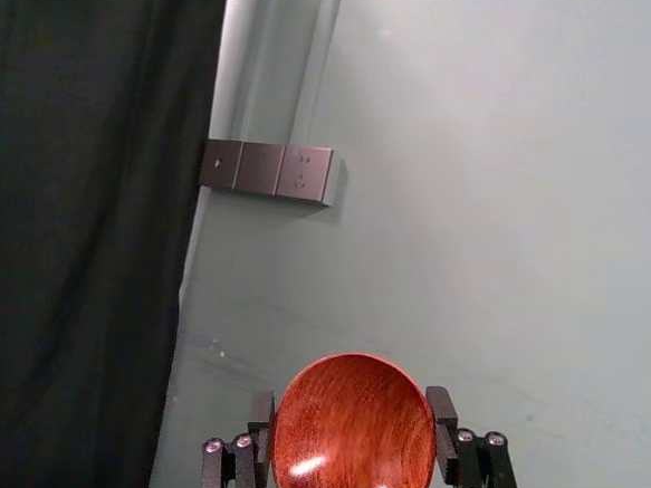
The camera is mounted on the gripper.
depth to the spot at pixel <489, 170> (cm): 61
the spot at pixel <633, 269> depth (from camera) (cm): 53
d(the spot at pixel <346, 154>, the spot at pixel <574, 281>) (cm): 37
less depth (the spot at pixel <35, 123> vs the spot at pixel <580, 344>): spot at pixel <580, 344>
distant one of the spot at pixel <574, 281>, the spot at pixel <128, 315>: spot at pixel <128, 315>
Euclidean the spot at pixel <489, 170>–the spot at pixel <35, 123> (cm): 66
lens-to-spot at pixel <346, 154> distance (cm): 71
